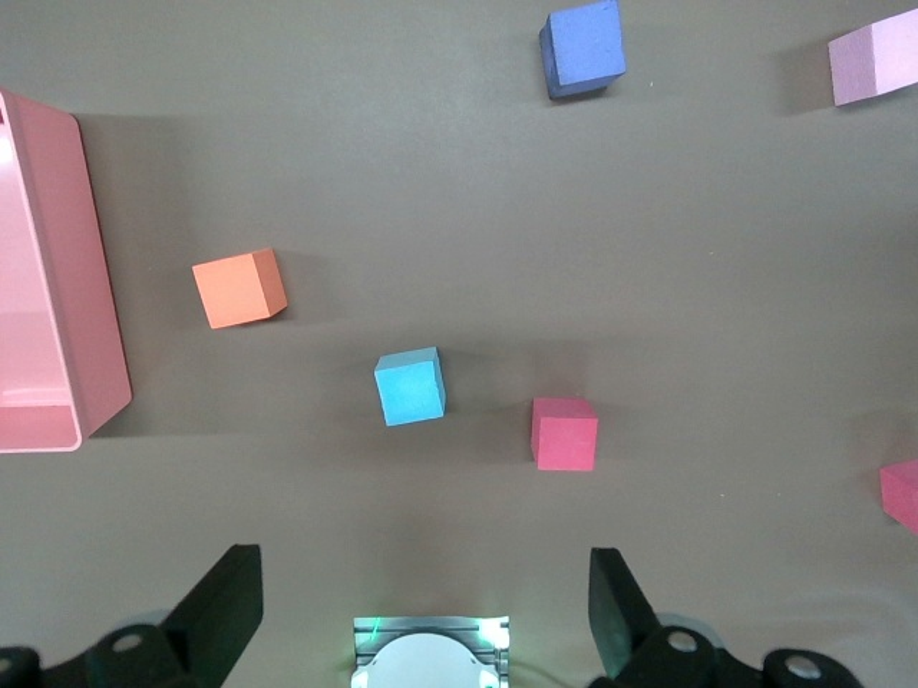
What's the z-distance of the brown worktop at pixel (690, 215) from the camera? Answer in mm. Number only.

569

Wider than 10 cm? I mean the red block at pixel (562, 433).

No.

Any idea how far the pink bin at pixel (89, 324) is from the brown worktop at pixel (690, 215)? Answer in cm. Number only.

60.9

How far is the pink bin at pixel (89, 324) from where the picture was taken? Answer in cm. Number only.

53.6

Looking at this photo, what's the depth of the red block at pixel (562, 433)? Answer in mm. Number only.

564

